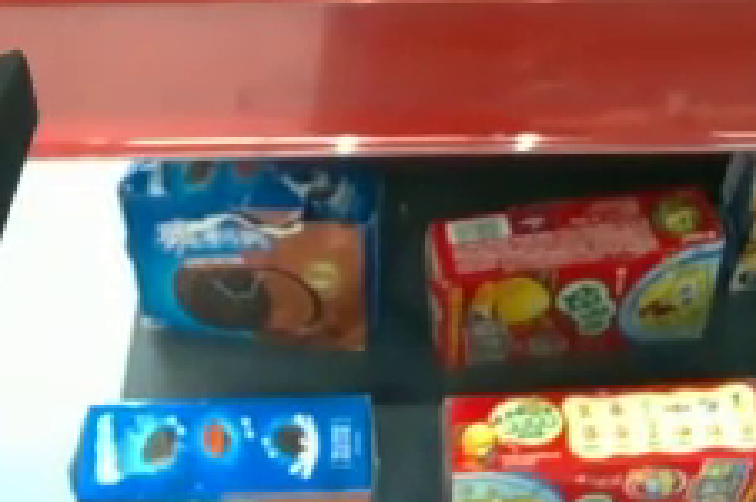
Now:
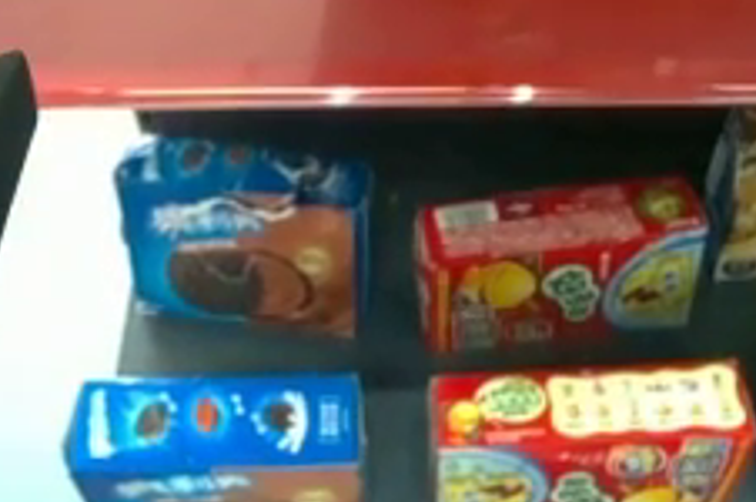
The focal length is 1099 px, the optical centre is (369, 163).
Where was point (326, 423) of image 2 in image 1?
[337, 447]
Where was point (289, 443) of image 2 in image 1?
[300, 468]
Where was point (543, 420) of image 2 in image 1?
[560, 442]
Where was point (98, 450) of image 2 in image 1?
[105, 476]
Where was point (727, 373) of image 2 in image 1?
[747, 392]
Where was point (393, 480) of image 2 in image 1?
[404, 500]
